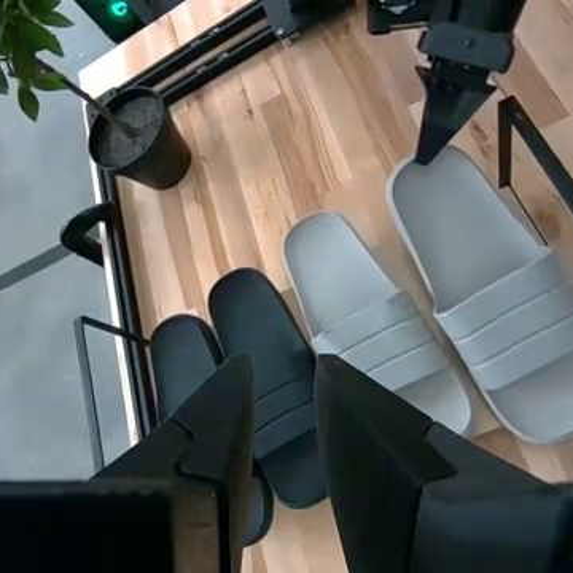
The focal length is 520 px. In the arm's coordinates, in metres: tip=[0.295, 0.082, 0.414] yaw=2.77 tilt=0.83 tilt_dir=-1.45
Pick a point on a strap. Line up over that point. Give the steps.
Strap: pixel (381, 339)
Going straight down, the gripper lands at: (476, 459)
Gap right in the image ≈ -0.053 m
Gap up in the image ≈ 0.095 m
Image right, in the arm's axes = (cos(yaw), sin(yaw)) = (cos(2.77), sin(2.77)) = (-0.932, 0.363)
Image up, in the arm's axes = (-sin(yaw), cos(yaw)) = (-0.363, -0.932)
Move = gap right · image right + gap up · image up = -0.053 · (-0.932, 0.363) + 0.095 · (-0.363, -0.932) = (0.015, -0.108) m
Goal = tip + move = (0.295, 0.082) + (0.015, -0.108) = (0.310, -0.026) m
Length of the move = √(0.015² + (-0.108)²) = 0.109 m
Lined up before the move (within 0.02 m)? 0.109 ≥ 0.02, so no
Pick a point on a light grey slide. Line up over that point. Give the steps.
Light grey slide: pixel (519, 325)
Going straight down, the gripper lands at: (476, 459)
Gap right in the image ≈ 0.053 m
Gap up in the image ≈ 0.093 m
Image right, in the arm's axes = (cos(yaw), sin(yaw)) = (cos(2.77), sin(2.77)) = (-0.932, 0.363)
Image up, in the arm's axes = (-sin(yaw), cos(yaw)) = (-0.363, -0.932)
Move = gap right · image right + gap up · image up = 0.053 · (-0.932, 0.363) + 0.093 · (-0.363, -0.932) = (-0.083, -0.067) m
Goal = tip + move = (0.295, 0.082) + (-0.083, -0.067) = (0.212, 0.015) m
Length of the move = √((-0.083)² + (-0.067)²) = 0.107 m
Lined up before the move (within 0.02 m)? 0.107 ≥ 0.02, so no
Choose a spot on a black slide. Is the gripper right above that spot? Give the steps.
Black slide: pixel (250, 315)
Going straight down, the gripper lands at: (476, 459)
Gap right in the image ≈ -0.188 m
Gap up in the image ≈ 0.143 m
Image right, in the arm's axes = (cos(yaw), sin(yaw)) = (cos(2.77), sin(2.77)) = (-0.932, 0.363)
Image up, in the arm's axes = (-sin(yaw), cos(yaw)) = (-0.363, -0.932)
Move = gap right · image right + gap up · image up = -0.188 · (-0.932, 0.363) + 0.143 · (-0.363, -0.932) = (0.123, -0.202) m
Goal = tip + move = (0.295, 0.082) + (0.123, -0.202) = (0.418, -0.120) m
Length of the move = √(0.123² + (-0.202)²) = 0.237 m
Lined up (within 0.02 m)? 0.237 ≥ 0.02, so no
